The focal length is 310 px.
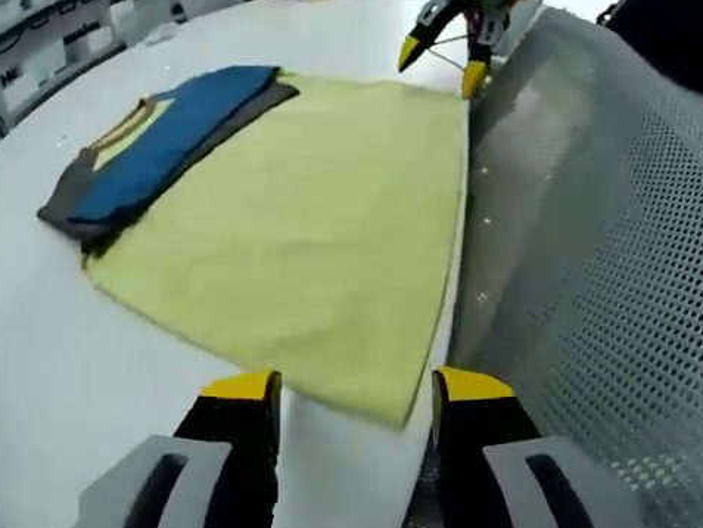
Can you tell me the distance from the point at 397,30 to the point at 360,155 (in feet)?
1.900

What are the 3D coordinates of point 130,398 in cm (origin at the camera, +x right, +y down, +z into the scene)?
(-12.3, 7.9, 13.0)

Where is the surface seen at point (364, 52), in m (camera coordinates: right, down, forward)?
(0.020, -0.362, 0.451)

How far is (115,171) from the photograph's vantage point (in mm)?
241

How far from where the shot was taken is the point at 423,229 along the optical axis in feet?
0.674

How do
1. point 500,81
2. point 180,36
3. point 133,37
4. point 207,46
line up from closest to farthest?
point 500,81 → point 207,46 → point 180,36 → point 133,37

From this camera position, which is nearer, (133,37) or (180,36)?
(180,36)

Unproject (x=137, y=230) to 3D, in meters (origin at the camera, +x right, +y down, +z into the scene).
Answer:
(-0.166, -0.021, 0.201)

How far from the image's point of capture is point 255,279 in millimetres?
180

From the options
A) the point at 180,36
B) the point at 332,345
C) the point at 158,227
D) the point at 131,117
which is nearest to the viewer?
the point at 332,345

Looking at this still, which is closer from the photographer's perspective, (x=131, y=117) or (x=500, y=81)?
(x=500, y=81)

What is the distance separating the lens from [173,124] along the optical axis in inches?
11.40

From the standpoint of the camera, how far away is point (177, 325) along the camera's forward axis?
16.0cm

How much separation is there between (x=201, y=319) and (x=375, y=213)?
0.132 meters

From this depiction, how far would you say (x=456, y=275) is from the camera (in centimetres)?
18.5

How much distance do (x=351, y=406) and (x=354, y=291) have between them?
0.065 meters

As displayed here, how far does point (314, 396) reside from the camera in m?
0.142

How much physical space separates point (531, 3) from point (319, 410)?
114.2 centimetres

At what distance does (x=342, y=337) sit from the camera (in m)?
0.161

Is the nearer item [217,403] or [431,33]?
[217,403]

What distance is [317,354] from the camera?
0.507 ft

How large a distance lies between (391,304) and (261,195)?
0.414 ft

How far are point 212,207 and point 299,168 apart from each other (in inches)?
3.01
